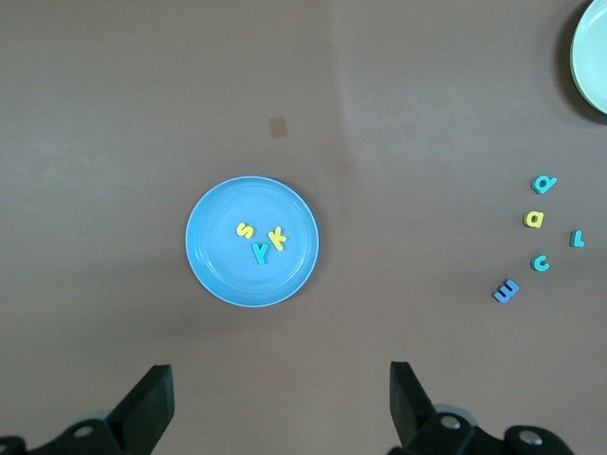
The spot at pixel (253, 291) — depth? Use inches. 22.4 inches.
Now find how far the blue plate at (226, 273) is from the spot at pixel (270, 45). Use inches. 13.6 inches.
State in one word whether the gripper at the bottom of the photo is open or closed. Open
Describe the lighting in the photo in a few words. Soft and fairly dim
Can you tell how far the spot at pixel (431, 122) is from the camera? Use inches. 21.7 inches.
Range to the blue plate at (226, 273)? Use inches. 22.4 inches.
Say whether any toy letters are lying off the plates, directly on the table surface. Yes, several letters are lying directly on the surface.
